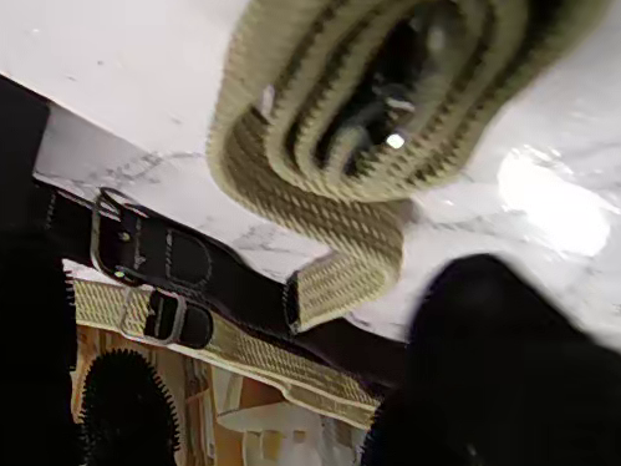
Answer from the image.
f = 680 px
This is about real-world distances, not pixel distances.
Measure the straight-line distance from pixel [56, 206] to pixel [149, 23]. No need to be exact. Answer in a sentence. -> The real-world distance between pixel [56, 206] and pixel [149, 23] is approximately 0.16 meters.
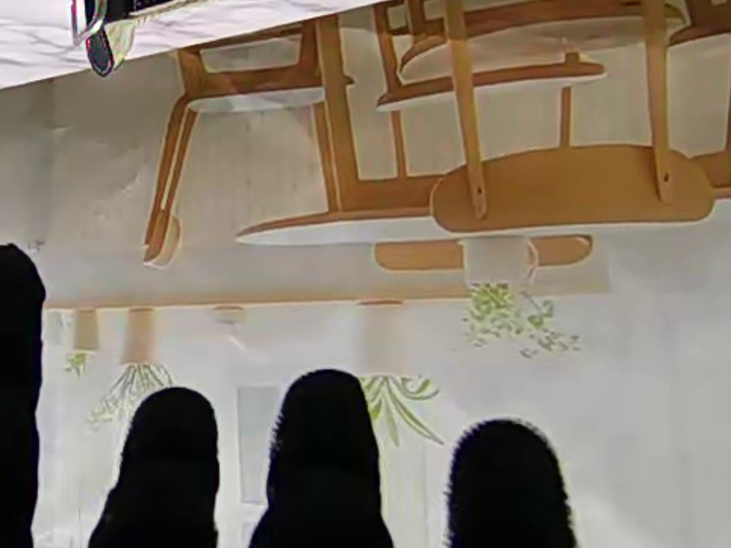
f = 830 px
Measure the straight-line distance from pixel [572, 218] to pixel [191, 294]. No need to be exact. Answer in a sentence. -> The real-world distance between pixel [572, 218] and pixel [191, 294] is approximately 0.29 meters.
